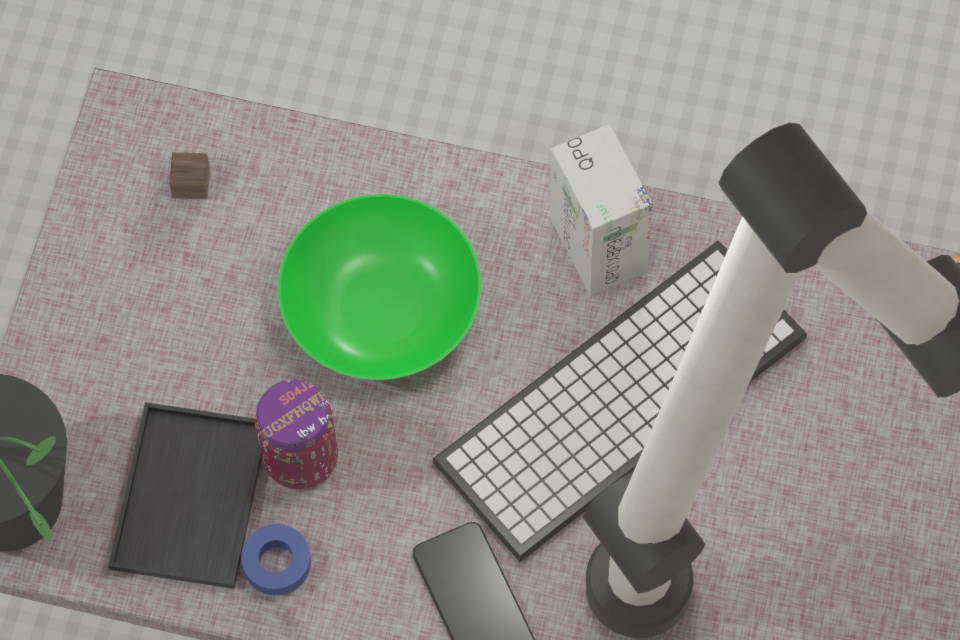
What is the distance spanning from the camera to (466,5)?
12.810 ft

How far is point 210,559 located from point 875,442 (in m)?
0.638

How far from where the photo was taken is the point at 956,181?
149.46 inches

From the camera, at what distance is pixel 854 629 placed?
2.931 m

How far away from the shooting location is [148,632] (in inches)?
141.10

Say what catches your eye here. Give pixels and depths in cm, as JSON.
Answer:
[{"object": "jar", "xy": [296, 434], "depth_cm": 289.8}]

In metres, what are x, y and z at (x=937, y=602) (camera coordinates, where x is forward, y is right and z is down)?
(2.940, 0.425, 0.262)

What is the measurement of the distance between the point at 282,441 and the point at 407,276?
26.3 cm

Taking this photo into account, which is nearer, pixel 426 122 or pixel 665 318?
pixel 665 318

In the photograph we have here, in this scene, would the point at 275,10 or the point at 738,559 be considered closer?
the point at 738,559

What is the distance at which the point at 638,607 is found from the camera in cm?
290.6

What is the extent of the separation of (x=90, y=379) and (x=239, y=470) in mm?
175

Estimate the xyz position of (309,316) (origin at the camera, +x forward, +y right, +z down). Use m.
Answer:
(3.048, -0.164, -0.003)

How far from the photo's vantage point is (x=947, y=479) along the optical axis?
2989 mm

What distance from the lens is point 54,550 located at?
297.5 cm

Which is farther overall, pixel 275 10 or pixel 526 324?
pixel 275 10

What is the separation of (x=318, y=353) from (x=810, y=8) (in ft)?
3.682

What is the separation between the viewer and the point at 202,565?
9.722 ft
